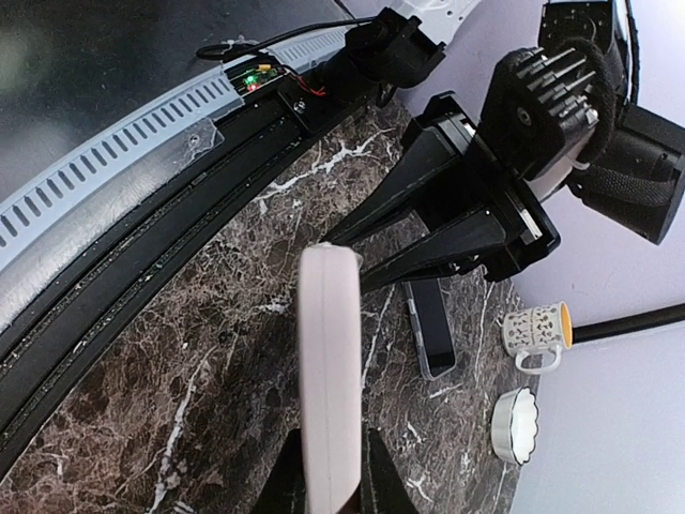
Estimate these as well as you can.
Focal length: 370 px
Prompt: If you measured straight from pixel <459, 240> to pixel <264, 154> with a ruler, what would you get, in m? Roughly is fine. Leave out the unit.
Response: 0.25

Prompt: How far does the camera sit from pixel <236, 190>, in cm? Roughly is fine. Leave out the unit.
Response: 32

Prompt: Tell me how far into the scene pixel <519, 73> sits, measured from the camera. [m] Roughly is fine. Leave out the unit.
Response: 0.09

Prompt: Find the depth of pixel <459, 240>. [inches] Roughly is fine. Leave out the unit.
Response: 6

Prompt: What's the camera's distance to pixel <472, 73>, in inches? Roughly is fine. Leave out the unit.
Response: 21

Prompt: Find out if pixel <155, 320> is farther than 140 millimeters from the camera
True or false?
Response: True.

